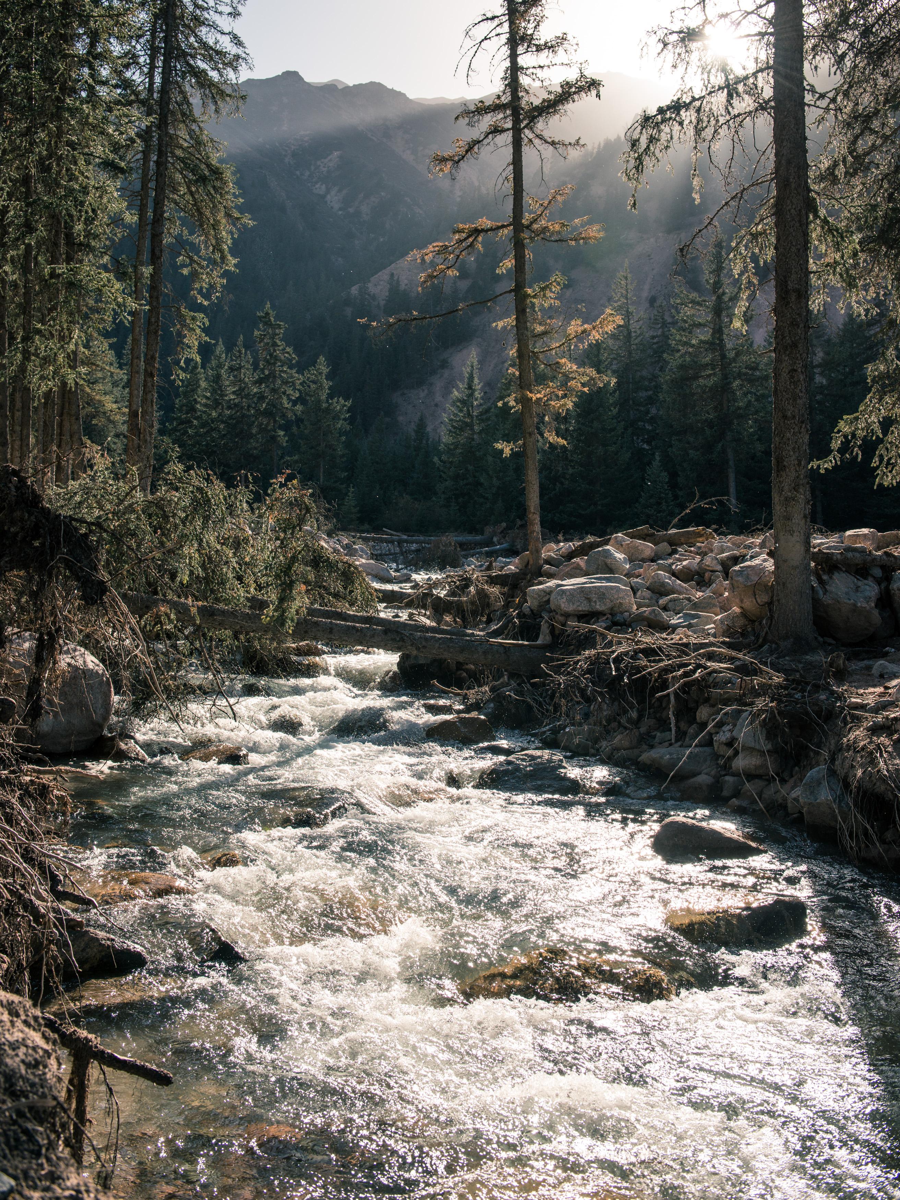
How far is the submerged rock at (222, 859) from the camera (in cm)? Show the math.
Endpoints: (205, 863), (241, 858)
True size ≈ 27.5 cm
Apparent size = √((241 - 205)² + (863 - 858)²) = 36 px
Focal length ≈ 720 px
Depth = focal length · true size / apparent size = 720 · 27.5 / 36 = 550.0 cm
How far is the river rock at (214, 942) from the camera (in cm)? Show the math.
Endpoints: (192, 926), (233, 966)
True size ≈ 34.0 cm
Apparent size = √((233 - 192)² + (966 - 926)²) = 57 px
Depth = focal length · true size / apparent size = 720 · 34.0 / 57 = 429.5 cm
